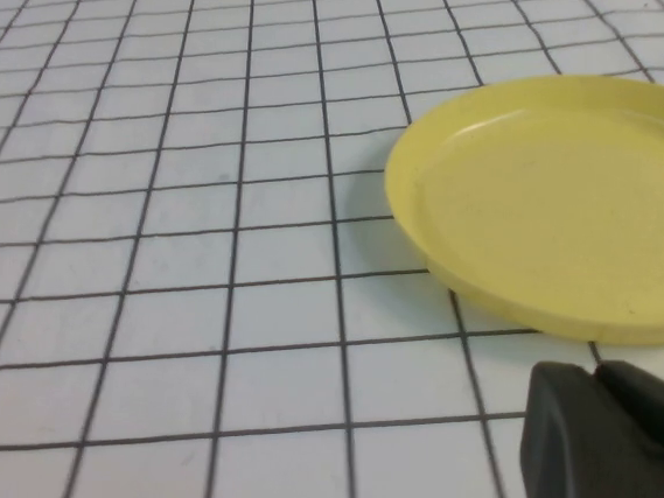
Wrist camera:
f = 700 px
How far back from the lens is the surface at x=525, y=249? 31.8 cm
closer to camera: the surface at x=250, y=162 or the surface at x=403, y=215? the surface at x=403, y=215
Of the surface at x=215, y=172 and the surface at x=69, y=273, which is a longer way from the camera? the surface at x=215, y=172
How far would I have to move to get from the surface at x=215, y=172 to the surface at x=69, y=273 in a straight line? 9.9 cm
